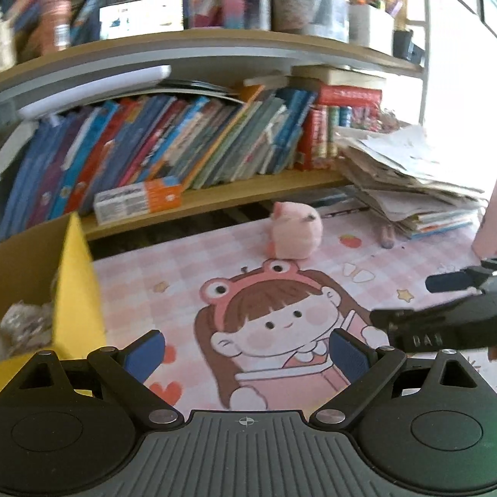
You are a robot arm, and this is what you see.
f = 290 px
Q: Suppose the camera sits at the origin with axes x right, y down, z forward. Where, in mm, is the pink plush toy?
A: (64, -46, 377)
